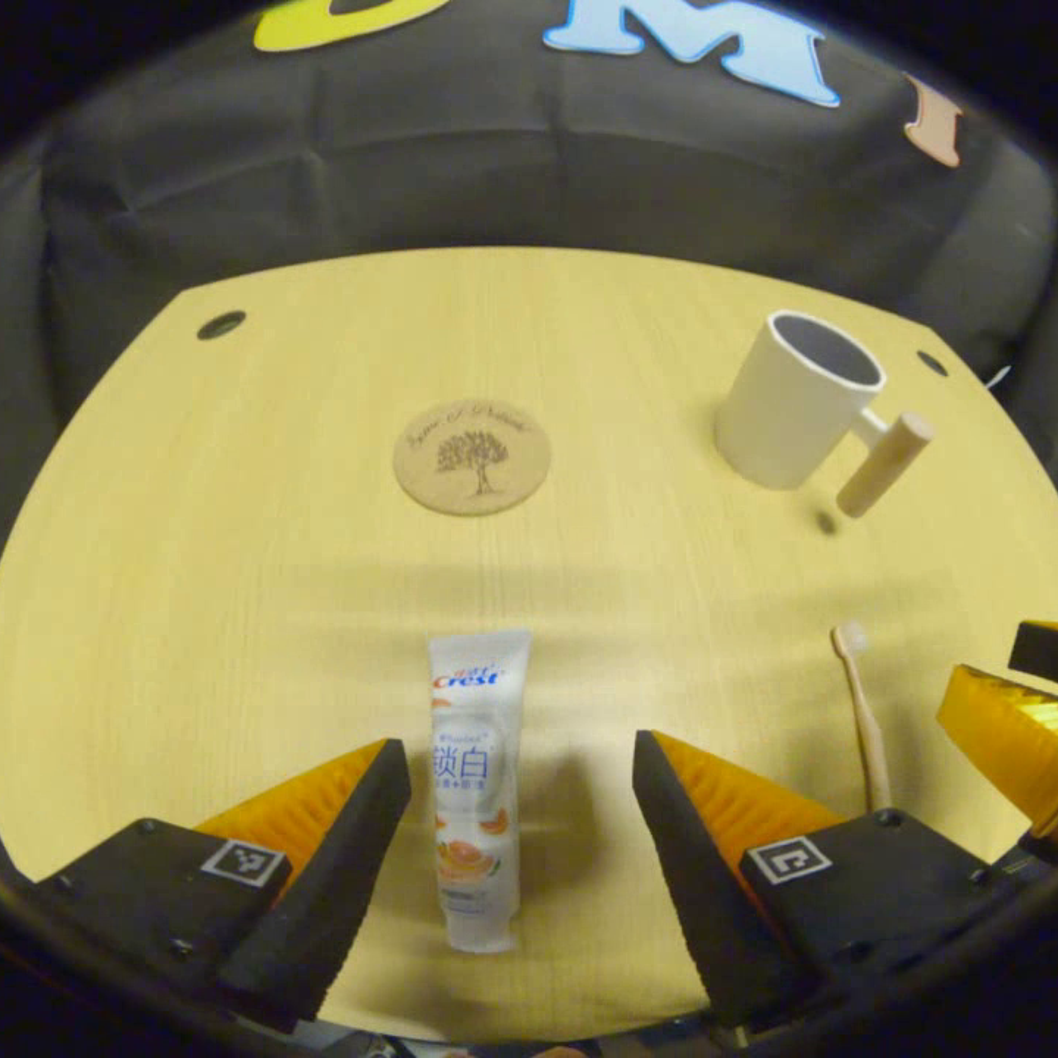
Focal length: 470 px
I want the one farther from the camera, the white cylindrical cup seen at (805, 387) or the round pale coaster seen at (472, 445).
the round pale coaster

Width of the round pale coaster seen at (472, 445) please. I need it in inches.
4.0in

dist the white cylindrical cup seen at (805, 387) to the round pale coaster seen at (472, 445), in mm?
213mm

